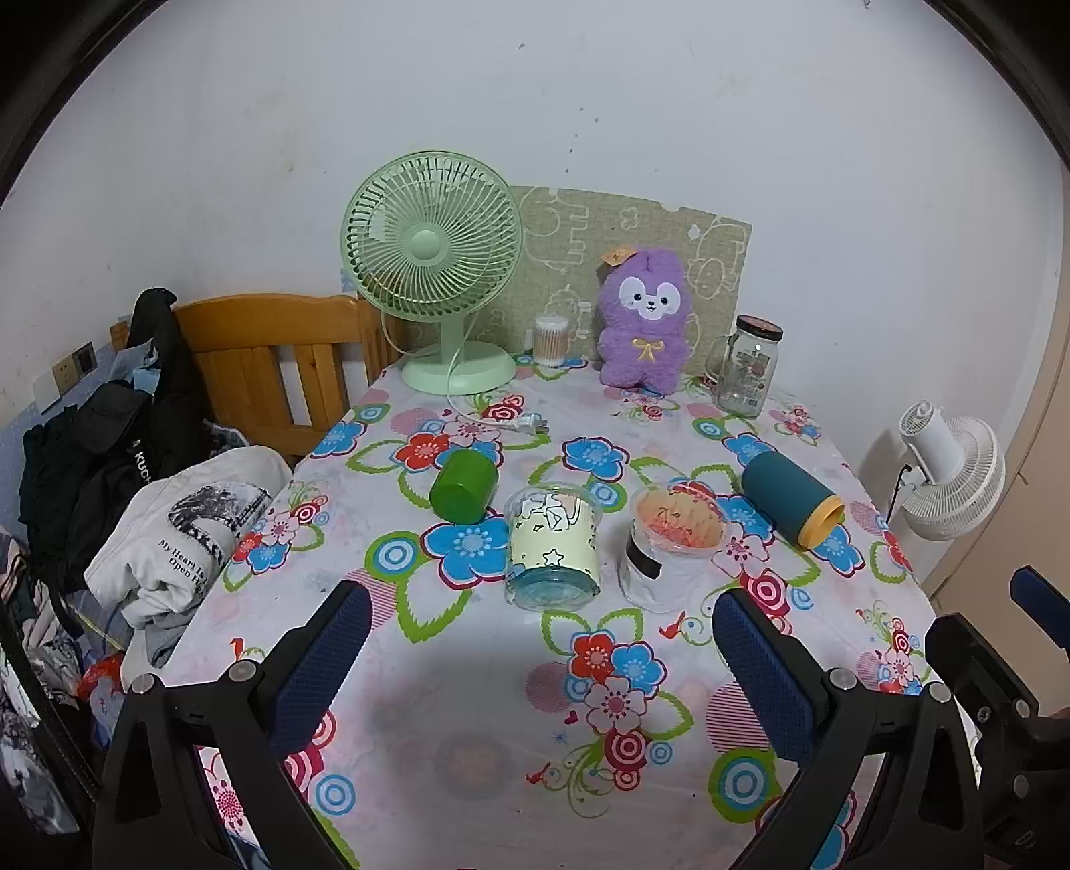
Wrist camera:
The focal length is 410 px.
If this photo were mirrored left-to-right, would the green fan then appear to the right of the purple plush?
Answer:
yes
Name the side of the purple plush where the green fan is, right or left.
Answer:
left
